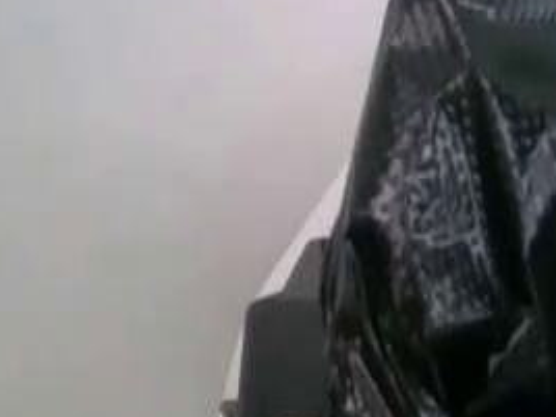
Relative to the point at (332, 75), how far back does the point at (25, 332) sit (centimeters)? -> 5.8
